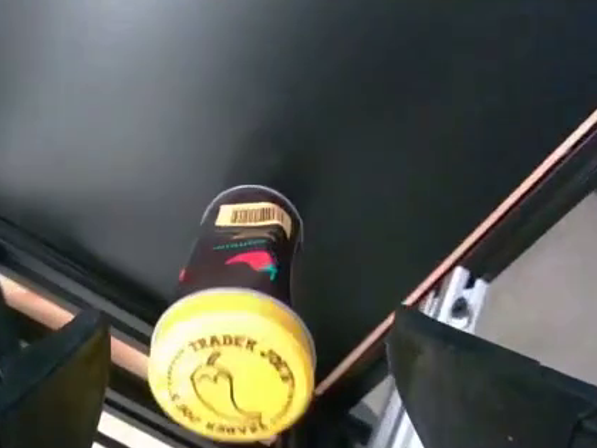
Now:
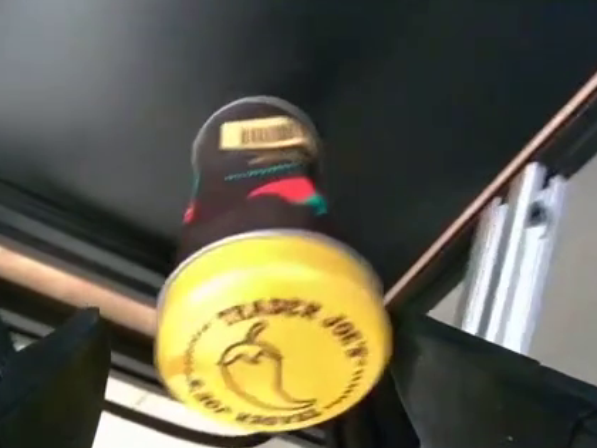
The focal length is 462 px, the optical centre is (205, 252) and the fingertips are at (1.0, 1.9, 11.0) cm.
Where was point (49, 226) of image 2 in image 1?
[68, 277]
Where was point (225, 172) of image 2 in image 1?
[214, 243]
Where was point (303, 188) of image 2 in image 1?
[264, 259]
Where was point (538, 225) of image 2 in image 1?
[460, 317]
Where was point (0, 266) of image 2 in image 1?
[26, 305]
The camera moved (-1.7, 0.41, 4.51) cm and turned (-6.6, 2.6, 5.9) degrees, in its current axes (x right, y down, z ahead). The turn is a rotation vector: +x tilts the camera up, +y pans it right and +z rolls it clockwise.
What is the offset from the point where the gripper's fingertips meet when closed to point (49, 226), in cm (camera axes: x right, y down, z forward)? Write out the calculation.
Same point in image 1: (68, 277)
Lens distortion: small
Without the rotation = (68, 277) rotated by (6.6, -2.6, -5.9) degrees = (46, 239)
Disparity in y = 239 - 226 = 13 px
Pixels from centre = 239 - 252 = -13 px
Depth = (focal length * move down - pixels from centre * move ahead) / disparity = (462 * 0.41 - (-13) * 4.51) / 13 = (189.42 - (-58.63)) / 13 = 248.05 / 13 = 19.1 cm
Right of the camera = (x - centre x) * depth / focal length = (49 - 205) * 19.1 / 462 = -6.4 cm
Down from the camera = (y - centre y) * depth / focal length = (226 - 252) * 19.1 / 462 = -1.1 cm
Offset = (right, down, depth) - fingertips = (-6.4, -1.1, 19.1) - (1.0, 1.9, 11.0) = (-7.4, -3.0, 8.1) cm
Between the fingers? no
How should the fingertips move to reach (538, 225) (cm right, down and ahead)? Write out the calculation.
Same point in image 1: (460, 317)
Lens distortion: small
Without the rotation = (460, 317) rotated by (6.6, -2.6, -5.9) degrees = (434, 238)
Disparity in x = 434 - 538 = -104 px
Pixels from centre = 434 - 205 = 229 px
Depth = (focal length * move right - pixels from centre * move ahead) / disparity = (462 * (-1.7) - 229 * 4.51) / (-104) = (-785.4 - 1032.79) / (-104) = -1818.19 / (-104) = 17.5 cm
Right of the camera ≈ 12.8 cm
Down from the camera ≈ -1.0 cm
Offset = (right, down, depth) - fingertips = (12.8, -1.0, 17.5) - (1.0, 1.9, 11.0) = (11.8, -2.9, 6.5) cm
Between the fingers? no
